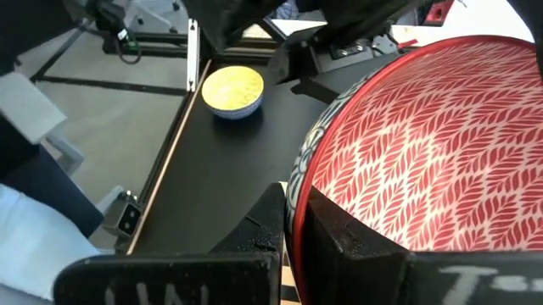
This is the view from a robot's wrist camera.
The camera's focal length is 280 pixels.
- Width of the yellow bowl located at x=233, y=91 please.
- 0.119 m.
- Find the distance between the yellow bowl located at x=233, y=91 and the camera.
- 0.548 m.
